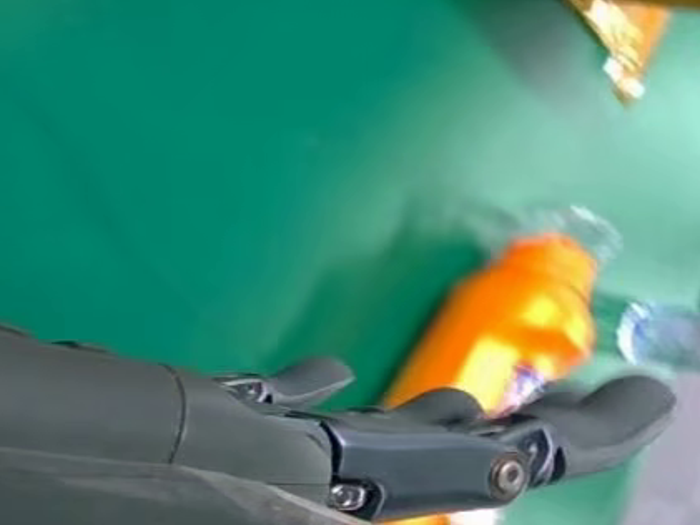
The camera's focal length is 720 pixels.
By my estimate, the point at column 85, row 191 is 23.9 cm from the camera.
Straight-line distance, the point at column 398, row 369 to the point at column 572, row 17: 21.6 cm.
The distance from the camera to the point at column 278, row 225 is 28.3 cm.
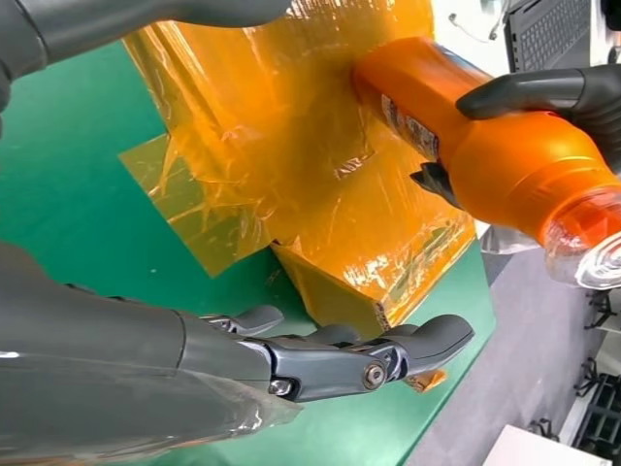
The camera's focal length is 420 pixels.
By my estimate, the point at column 277, row 300 is 35.6 cm from the camera.
Straight-line distance, the point at column 373, row 122 to the point at column 2, row 149: 28.7 cm.
The distance from the camera to the point at column 373, row 122 is 39.8 cm.
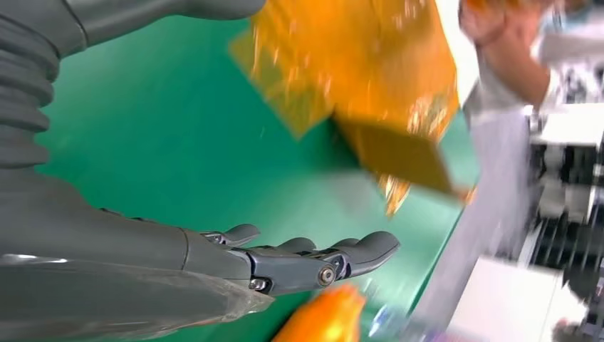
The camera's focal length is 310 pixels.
By my estimate, the blurred orange bottle at column 324, row 320 is 30.5 cm from the camera.
Straight-line distance, the point at column 144, row 214 to the blurred orange bottle at column 324, row 320: 20.1 cm.
The distance from the camera to the point at column 283, row 324 is 32.0 cm.
